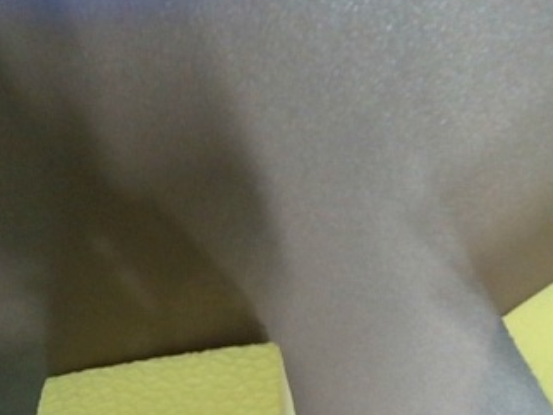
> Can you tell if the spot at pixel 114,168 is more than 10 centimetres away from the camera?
yes
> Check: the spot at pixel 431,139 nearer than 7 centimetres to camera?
no
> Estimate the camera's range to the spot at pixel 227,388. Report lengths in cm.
14.2 centimetres
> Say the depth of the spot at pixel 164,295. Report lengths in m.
0.150 metres
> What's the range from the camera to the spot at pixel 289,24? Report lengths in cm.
12.3 centimetres
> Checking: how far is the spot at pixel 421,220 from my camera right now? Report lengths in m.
0.150 metres
